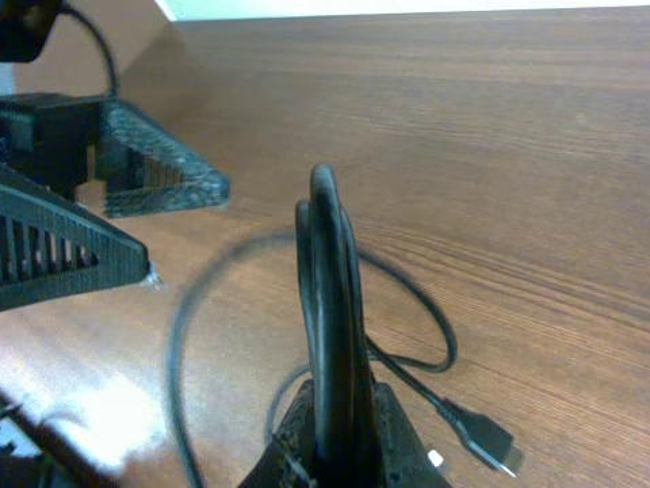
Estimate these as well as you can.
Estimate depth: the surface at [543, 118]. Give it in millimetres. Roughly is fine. It's about 471 mm away.
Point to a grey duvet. I don't see the grey duvet anywhere in the frame.
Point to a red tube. I don't see the red tube anywhere in the frame.
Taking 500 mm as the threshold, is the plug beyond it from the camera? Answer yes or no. no
